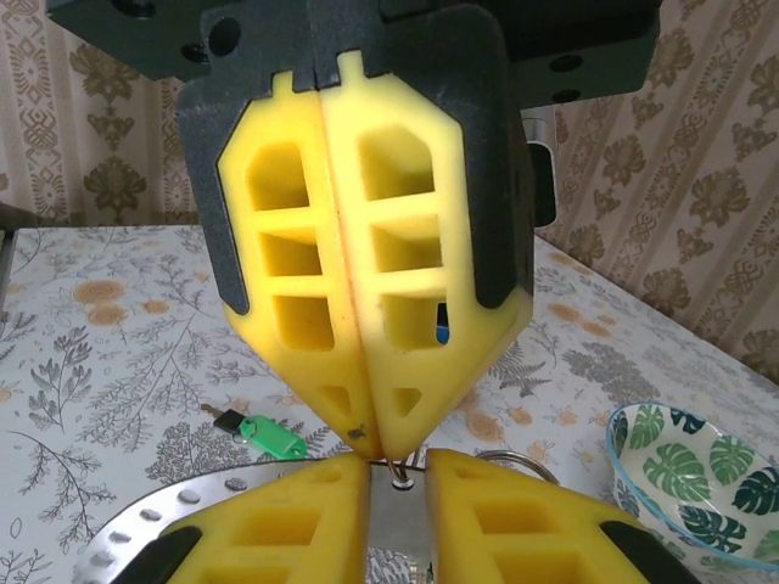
Prompt: up or down in the picture so the gripper points at the green-patterned bowl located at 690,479
Response: down

Prompt: sideways offset the green-patterned bowl vs gripper
In cm, please.
Response: 21.6 cm right

Prompt: How far away along the pointing direction is the green-patterned bowl from the gripper fingertips (cm)?
Response: 17.9 cm

Prompt: The small key located at 261,432: how far in front of the fingers, along the direction the hand points (cm)?
Response: 17.9 cm

Prompt: How far do the fingertips need to slide left or right to match up with the small key located at 261,432 (cm)?
Response: 8.8 cm left

